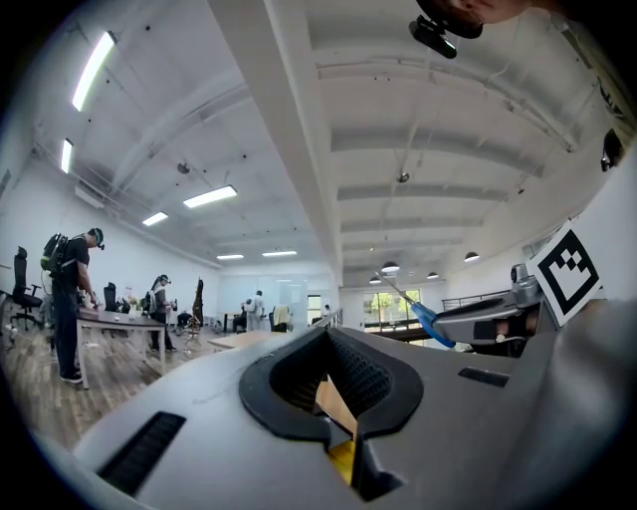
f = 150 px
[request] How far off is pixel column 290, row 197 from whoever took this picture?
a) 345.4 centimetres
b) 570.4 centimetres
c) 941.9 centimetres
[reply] a)
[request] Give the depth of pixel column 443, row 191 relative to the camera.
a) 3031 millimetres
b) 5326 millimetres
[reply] a)
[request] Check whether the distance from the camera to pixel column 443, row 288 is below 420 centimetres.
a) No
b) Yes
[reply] a)
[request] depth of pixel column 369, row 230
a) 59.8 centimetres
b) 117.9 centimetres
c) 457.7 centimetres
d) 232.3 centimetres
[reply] c)
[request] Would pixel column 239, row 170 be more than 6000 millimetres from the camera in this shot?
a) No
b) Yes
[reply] a)
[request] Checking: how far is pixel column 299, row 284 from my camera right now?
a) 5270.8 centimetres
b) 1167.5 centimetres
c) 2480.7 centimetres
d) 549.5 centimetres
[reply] d)
